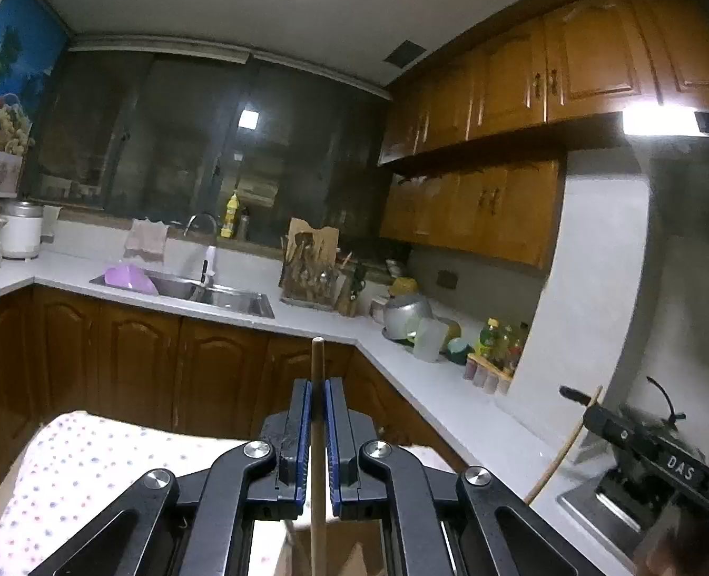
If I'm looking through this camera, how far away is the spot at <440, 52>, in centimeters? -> 129.0
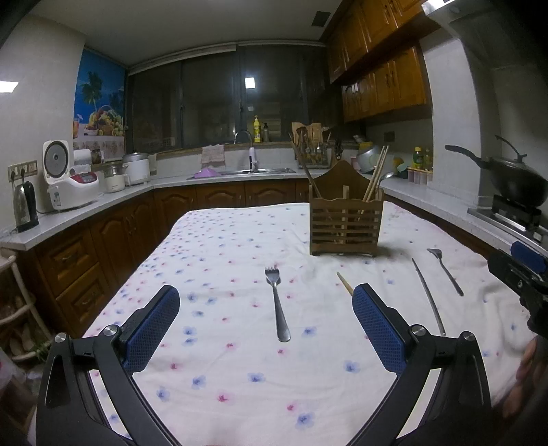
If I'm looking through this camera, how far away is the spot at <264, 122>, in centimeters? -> 193.3
